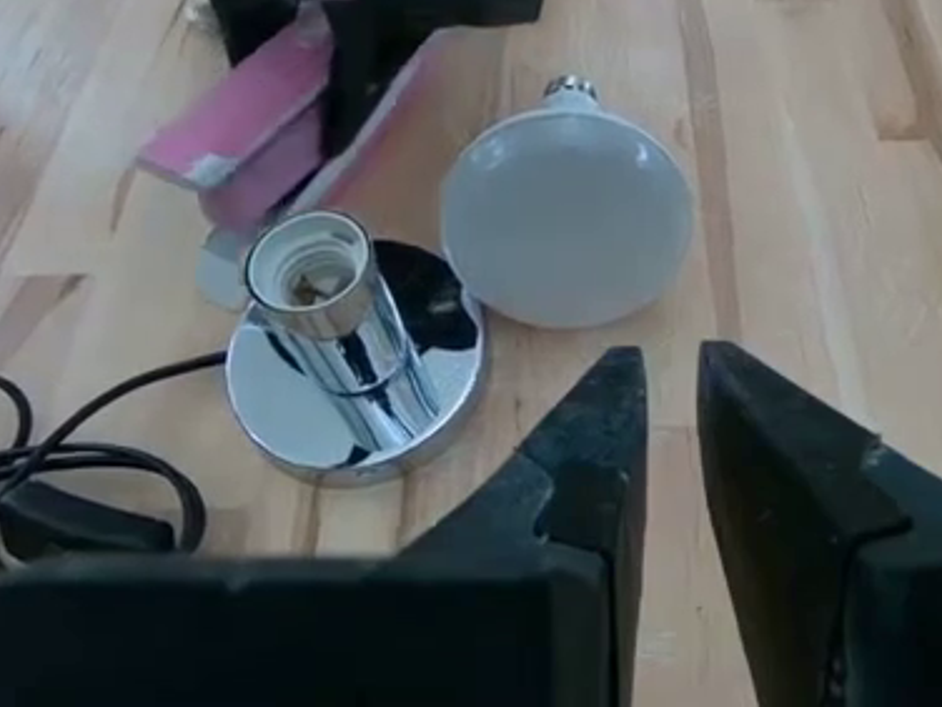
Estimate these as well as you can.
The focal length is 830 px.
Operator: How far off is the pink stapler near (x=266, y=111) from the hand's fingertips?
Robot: 0.254 metres
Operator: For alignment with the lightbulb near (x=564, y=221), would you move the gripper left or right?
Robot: left
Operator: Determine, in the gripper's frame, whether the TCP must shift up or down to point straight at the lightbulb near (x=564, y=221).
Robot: down
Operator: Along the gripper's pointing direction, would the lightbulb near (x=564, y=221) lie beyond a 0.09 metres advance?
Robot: yes
